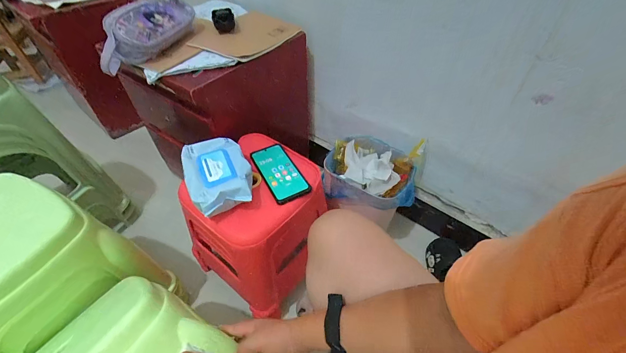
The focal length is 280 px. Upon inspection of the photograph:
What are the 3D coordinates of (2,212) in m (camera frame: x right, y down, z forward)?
(-0.532, 0.062, 0.485)

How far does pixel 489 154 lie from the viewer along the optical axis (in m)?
0.713

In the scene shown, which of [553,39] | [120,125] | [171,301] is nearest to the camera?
[171,301]

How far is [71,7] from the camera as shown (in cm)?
106.5

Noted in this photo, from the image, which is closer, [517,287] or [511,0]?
[517,287]

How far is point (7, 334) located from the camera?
43.6 cm

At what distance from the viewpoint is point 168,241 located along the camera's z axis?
40.06 inches

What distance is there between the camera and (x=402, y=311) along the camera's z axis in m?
0.339

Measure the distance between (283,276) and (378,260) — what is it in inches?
13.64

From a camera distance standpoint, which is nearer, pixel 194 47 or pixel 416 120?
pixel 194 47

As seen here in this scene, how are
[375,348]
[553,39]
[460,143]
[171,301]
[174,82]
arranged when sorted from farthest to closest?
[460,143], [174,82], [553,39], [171,301], [375,348]

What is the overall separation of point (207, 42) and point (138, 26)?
0.257m

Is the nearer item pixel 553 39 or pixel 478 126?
pixel 553 39

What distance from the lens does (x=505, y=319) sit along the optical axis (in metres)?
0.239

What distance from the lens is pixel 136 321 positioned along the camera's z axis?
34.8 cm

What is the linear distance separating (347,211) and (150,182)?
958 mm

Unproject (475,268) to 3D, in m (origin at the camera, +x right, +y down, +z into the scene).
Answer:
(0.173, 0.098, 0.303)

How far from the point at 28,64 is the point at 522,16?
2.512m

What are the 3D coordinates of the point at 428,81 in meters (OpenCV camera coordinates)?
(0.257, -0.212, 0.632)

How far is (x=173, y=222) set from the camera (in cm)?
102.3

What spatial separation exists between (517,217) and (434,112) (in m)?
0.358

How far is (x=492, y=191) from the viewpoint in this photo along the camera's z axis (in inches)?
30.23

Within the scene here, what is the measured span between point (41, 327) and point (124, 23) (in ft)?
1.969
